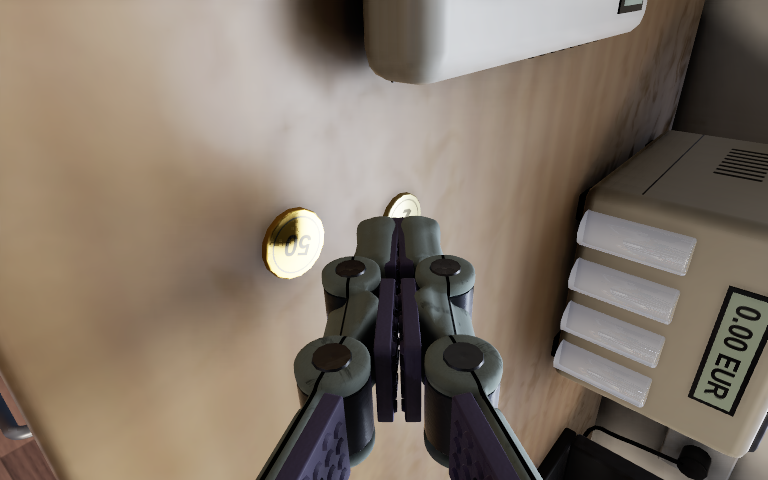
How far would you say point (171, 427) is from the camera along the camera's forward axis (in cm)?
14.3

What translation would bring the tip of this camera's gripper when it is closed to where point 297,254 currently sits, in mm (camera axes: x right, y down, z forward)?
(-33, -6, 18)

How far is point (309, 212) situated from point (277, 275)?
2.3cm

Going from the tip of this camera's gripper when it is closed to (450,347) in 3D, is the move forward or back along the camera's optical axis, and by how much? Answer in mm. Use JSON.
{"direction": "back", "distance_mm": 46}

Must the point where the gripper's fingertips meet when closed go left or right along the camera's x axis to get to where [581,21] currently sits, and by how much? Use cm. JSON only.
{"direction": "right", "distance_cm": 7.4}

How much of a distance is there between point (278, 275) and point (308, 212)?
2.2 centimetres

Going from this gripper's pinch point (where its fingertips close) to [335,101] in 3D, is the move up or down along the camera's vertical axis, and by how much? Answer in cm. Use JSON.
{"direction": "up", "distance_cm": 5.4}

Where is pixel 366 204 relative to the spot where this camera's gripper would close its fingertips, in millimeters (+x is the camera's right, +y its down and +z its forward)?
(-11, -24, 40)

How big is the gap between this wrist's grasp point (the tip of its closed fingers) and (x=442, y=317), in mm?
35

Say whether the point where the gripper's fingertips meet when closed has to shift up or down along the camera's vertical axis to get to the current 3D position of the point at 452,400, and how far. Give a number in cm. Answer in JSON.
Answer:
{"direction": "down", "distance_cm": 1.8}

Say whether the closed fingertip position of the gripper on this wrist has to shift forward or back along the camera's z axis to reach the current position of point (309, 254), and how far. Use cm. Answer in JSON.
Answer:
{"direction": "forward", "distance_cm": 2.2}

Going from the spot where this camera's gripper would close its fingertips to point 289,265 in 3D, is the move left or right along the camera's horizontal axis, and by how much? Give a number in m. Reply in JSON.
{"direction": "left", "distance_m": 0.035}

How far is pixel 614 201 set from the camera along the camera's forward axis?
33.4 cm

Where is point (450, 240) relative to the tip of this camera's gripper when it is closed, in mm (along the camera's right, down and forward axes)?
(28, -10, 96)

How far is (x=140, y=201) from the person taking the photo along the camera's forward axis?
116 mm

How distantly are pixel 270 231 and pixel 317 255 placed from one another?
0.075ft

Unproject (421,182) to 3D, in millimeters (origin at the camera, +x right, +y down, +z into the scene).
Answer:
(16, -24, 202)

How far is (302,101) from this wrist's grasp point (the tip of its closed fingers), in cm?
5.9

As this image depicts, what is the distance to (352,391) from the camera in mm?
89

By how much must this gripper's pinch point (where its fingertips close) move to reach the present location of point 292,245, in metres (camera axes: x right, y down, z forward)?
(-0.034, -0.009, 0.015)
